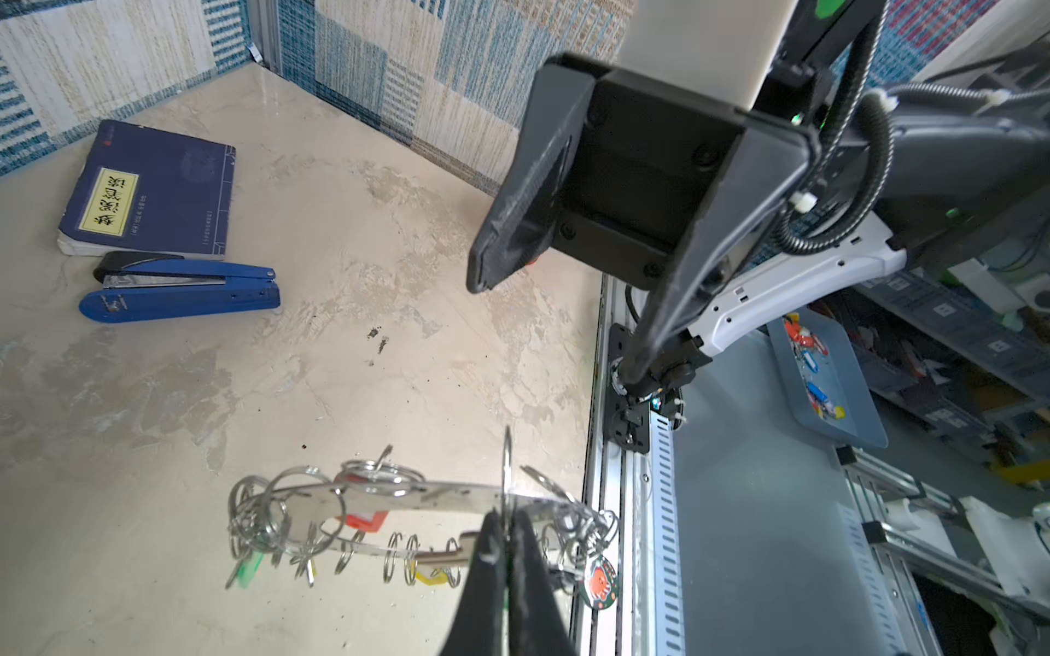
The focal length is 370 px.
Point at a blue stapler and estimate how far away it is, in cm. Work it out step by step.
Pixel: (155, 285)
Endpoints: (179, 256), (179, 316)
Size in pixels = 316 − 256 = 60 px
Actual size ≈ 5.9 cm
Depth = focal length × actual size / size in pixels = 370 × 5.9 / 60 = 36.4 cm
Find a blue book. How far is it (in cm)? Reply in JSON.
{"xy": [155, 185], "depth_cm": 43.2}
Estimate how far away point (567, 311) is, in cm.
60.9
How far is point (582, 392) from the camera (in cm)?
53.1
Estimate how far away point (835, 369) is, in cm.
78.6
